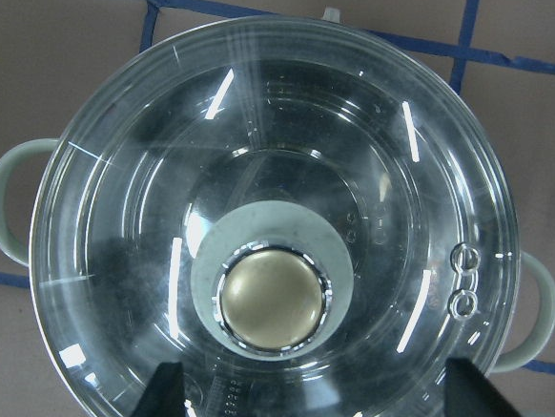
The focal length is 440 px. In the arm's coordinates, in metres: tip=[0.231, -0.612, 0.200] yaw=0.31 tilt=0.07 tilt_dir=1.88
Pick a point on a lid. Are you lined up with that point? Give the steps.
Lid: pixel (273, 210)
Spot straight below the gripper: (294, 276)
Gap right in the image ~ -0.014 m
Gap up in the image ~ 0.059 m
Image right, in the arm's axes = (cos(yaw), sin(yaw)) = (cos(0.31), sin(0.31)) = (0.952, 0.305)
Image up, in the arm's axes = (-sin(yaw), cos(yaw)) = (-0.305, 0.952)
Move = gap right * image right + gap up * image up = -0.014 * (0.952, 0.305) + 0.059 * (-0.305, 0.952) = (-0.031, 0.052) m
Target = tip + move = (0.231, -0.612) + (-0.031, 0.052) = (0.200, -0.560) m
Length of the move = sqrt((-0.031)**2 + 0.052**2) = 0.061 m
Lined up (within 0.02 m)? 0.061 >= 0.02, so no
